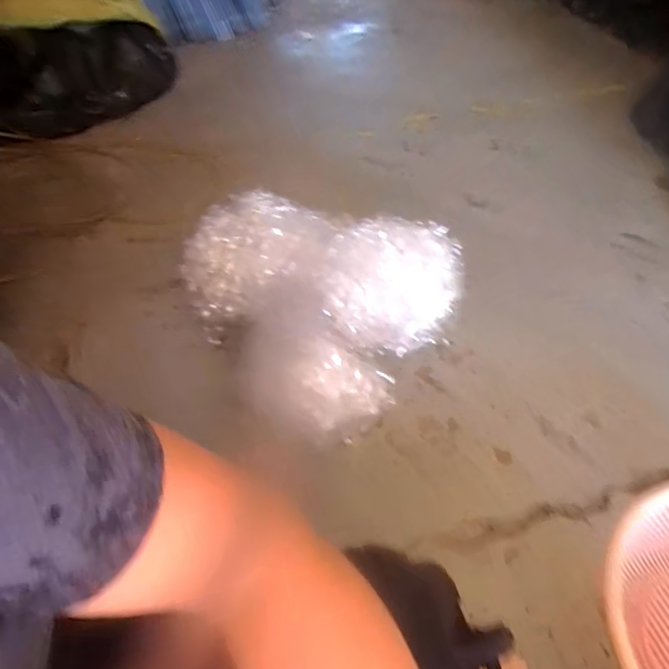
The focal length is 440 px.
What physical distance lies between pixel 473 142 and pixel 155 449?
147.9 centimetres

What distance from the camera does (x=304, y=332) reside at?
82.3 centimetres

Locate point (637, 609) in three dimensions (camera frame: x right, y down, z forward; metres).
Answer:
(0.460, 0.417, 0.649)

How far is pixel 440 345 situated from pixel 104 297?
2.833 feet

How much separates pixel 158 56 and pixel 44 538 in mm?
1902

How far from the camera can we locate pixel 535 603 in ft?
2.178

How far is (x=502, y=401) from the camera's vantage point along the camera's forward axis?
2.885ft

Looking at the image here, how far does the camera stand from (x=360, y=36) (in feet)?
6.479

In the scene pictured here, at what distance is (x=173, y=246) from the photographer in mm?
1230

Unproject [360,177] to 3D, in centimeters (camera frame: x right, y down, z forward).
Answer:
(9.7, -57.6, 164.8)

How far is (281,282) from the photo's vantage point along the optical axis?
91.7cm

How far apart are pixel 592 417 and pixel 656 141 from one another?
1005mm

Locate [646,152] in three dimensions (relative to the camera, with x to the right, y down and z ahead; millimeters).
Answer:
(952, -552, 1336)

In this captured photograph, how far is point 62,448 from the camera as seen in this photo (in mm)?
169

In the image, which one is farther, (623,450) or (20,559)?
(623,450)

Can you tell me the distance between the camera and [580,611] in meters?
0.648

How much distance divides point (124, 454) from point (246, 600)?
4.08 inches

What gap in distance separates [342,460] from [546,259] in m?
0.749

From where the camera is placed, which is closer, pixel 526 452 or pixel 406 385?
pixel 526 452

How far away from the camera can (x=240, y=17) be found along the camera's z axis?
2.014 metres

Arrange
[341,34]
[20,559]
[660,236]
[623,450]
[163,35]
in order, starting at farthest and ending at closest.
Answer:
1. [341,34]
2. [163,35]
3. [660,236]
4. [623,450]
5. [20,559]

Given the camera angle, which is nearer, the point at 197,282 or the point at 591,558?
the point at 591,558

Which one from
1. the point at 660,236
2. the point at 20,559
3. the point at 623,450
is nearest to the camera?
the point at 20,559
